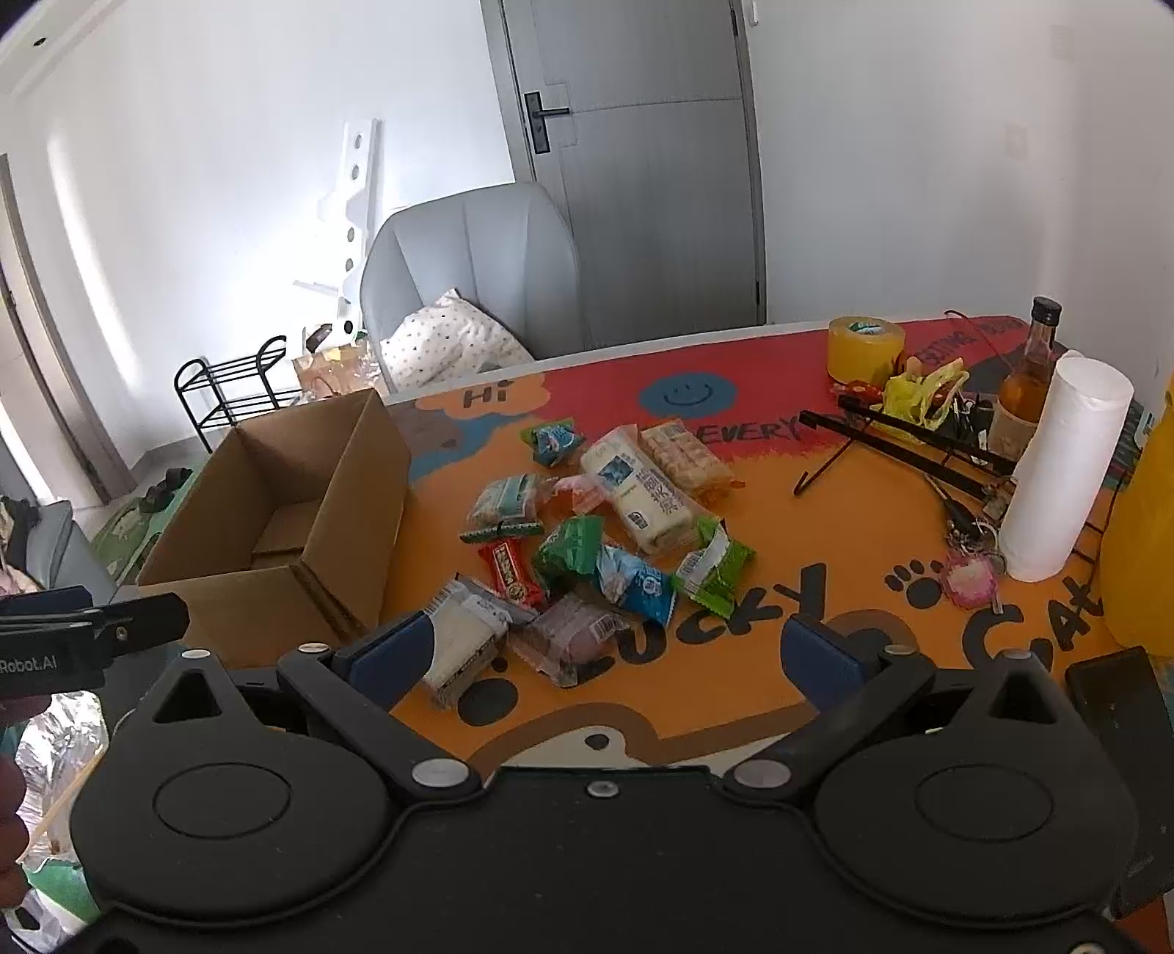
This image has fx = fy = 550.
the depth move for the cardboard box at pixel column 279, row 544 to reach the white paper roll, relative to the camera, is closer
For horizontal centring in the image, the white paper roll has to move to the left.
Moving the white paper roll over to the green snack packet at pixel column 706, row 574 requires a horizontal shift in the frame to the left.
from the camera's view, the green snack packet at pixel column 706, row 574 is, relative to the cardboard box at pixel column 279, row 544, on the right.
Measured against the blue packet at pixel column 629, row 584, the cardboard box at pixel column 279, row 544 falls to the left in the image.
